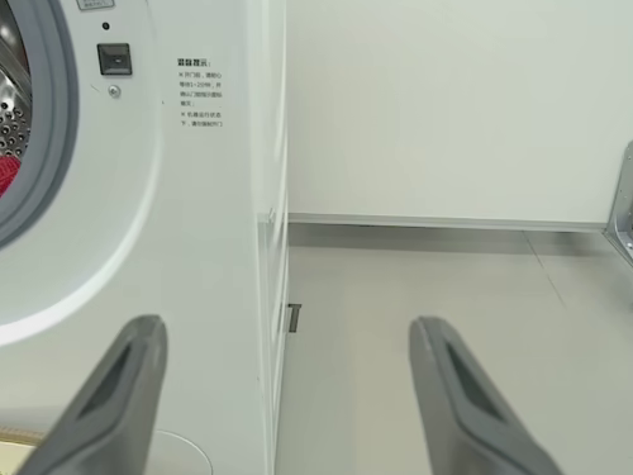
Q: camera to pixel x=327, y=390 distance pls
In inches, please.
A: About 31.0 inches
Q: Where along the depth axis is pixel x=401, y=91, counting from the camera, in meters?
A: About 0.996 meters
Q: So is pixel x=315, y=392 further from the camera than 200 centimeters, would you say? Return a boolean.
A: False
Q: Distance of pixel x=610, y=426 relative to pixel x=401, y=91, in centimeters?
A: About 55.4 centimeters
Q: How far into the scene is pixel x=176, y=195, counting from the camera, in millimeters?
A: About 428 millimeters
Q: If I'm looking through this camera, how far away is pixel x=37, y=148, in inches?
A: About 16.7 inches
